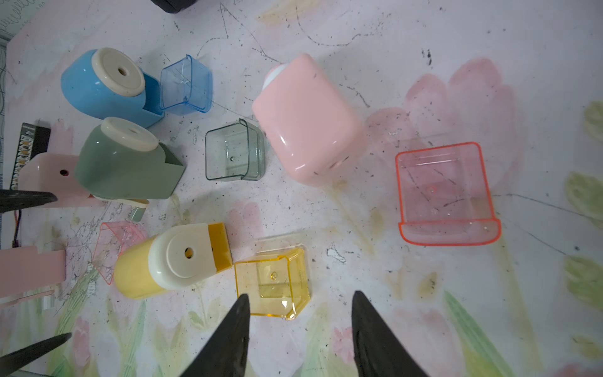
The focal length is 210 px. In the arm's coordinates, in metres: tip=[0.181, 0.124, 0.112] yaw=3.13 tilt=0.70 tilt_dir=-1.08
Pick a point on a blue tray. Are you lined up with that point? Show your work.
Blue tray: pixel (186, 87)
Spot straight below the gripper: (343, 261)
Error right in the image ≈ -0.181 m
Error up in the image ≈ 0.180 m
Image right, in the arm's axes = (cos(yaw), sin(yaw)) = (cos(3.13), sin(3.13)) = (-1.000, 0.012)
Image up, in the arm's axes = (-sin(yaw), cos(yaw)) = (-0.012, -1.000)
Move = error right × image right + error up × image up = -0.181 × (-1.000, 0.012) + 0.180 × (-0.012, -1.000) = (0.179, -0.182) m
New position = tip + move = (0.181, 0.124) + (0.179, -0.182) = (0.360, -0.058) m
Distance to move = √(0.179² + (-0.182)²) = 0.255 m
Lined up (within 0.02 m)? 0.255 ≥ 0.02, so no
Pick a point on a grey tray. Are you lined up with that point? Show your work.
Grey tray: pixel (233, 154)
Spot straight below the gripper: (343, 261)
Error right in the image ≈ -0.124 m
Error up in the image ≈ 0.102 m
Image right, in the arm's axes = (cos(yaw), sin(yaw)) = (cos(3.13), sin(3.13)) = (-1.000, 0.012)
Image up, in the arm's axes = (-sin(yaw), cos(yaw)) = (-0.012, -1.000)
Move = error right × image right + error up × image up = -0.124 × (-1.000, 0.012) + 0.102 × (-0.012, -1.000) = (0.123, -0.103) m
New position = tip + move = (0.181, 0.124) + (0.123, -0.103) = (0.304, 0.021) m
Distance to move = √(0.123² + (-0.103)²) = 0.160 m
Lined up (within 0.02 m)? 0.160 ≥ 0.02, so no
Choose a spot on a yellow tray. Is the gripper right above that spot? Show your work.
Yellow tray: pixel (272, 281)
Spot straight below the gripper: (343, 261)
Error right in the image ≈ -0.072 m
Error up in the image ≈ -0.025 m
Image right, in the arm's axes = (cos(yaw), sin(yaw)) = (cos(3.13), sin(3.13)) = (-1.000, 0.012)
Image up, in the arm's axes = (-sin(yaw), cos(yaw)) = (-0.012, -1.000)
Move = error right × image right + error up × image up = -0.072 × (-1.000, 0.012) + (-0.025) × (-0.012, -1.000) = (0.072, 0.024) m
New position = tip + move = (0.181, 0.124) + (0.072, 0.024) = (0.253, 0.148) m
Distance to move = √(0.072² + 0.024²) = 0.076 m
Lined up (within 0.02 m)? 0.076 ≥ 0.02, so no
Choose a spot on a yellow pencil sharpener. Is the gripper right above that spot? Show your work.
Yellow pencil sharpener: pixel (164, 266)
Spot straight below the gripper: (343, 261)
Error right in the image ≈ -0.117 m
Error up in the image ≈ 0.002 m
Image right, in the arm's axes = (cos(yaw), sin(yaw)) = (cos(3.13), sin(3.13)) = (-1.000, 0.012)
Image up, in the arm's axes = (-sin(yaw), cos(yaw)) = (-0.012, -1.000)
Move = error right × image right + error up × image up = -0.117 × (-1.000, 0.012) + 0.002 × (-0.012, -1.000) = (0.117, -0.003) m
New position = tip + move = (0.181, 0.124) + (0.117, -0.003) = (0.298, 0.121) m
Distance to move = √(0.117² + (-0.003)²) = 0.117 m
Lined up (within 0.02 m)? 0.117 ≥ 0.02, so no
